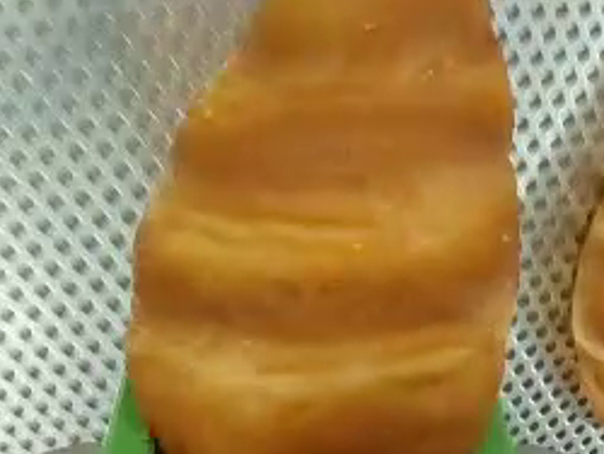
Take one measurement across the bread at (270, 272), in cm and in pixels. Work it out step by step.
Actual size ≈ 5.0 cm
Edge pixels: (137, 249), (511, 314)
Size in pixels = √((511 - 137)² + (314 - 249)²) = 380 px
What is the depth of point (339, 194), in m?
0.104
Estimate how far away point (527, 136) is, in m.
0.266
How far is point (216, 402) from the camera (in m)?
0.106
